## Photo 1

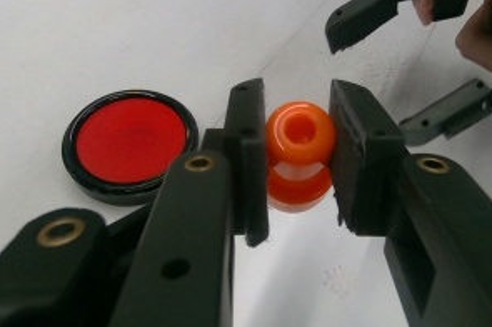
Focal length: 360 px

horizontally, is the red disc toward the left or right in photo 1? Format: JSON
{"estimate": "left"}
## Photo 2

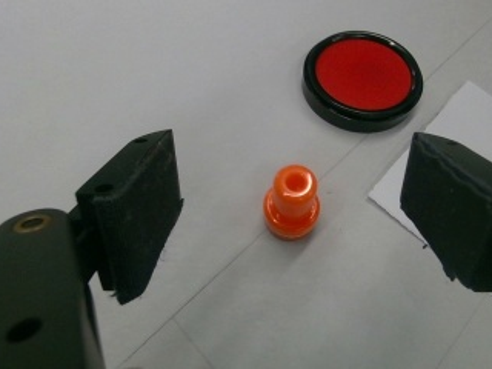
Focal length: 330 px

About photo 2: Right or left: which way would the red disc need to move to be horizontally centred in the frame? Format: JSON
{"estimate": "left"}
